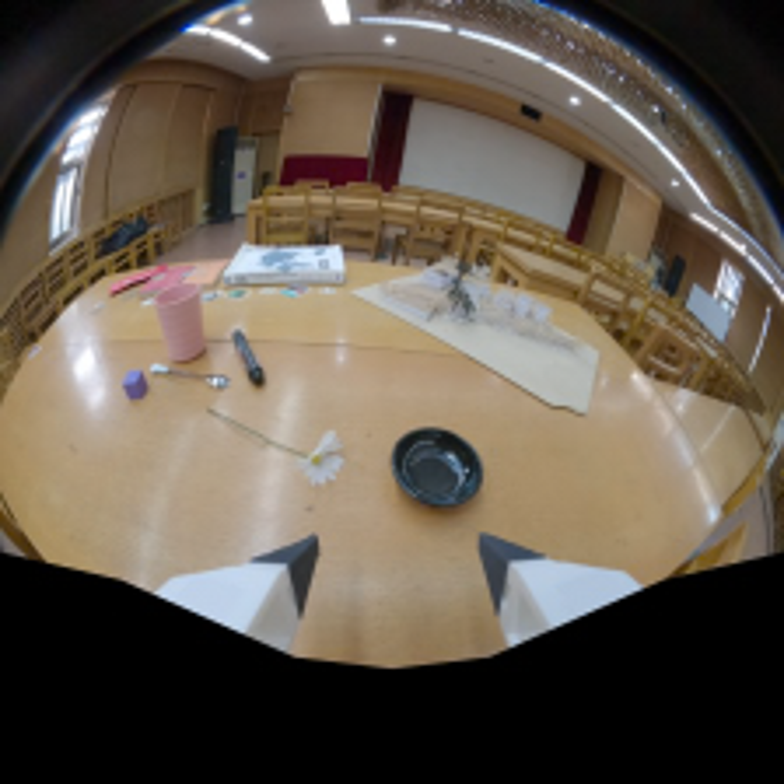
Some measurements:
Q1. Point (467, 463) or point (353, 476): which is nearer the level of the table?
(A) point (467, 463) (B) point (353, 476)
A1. (B) point (353, 476)

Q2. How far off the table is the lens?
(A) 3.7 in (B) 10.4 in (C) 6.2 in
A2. (B) 10.4 in

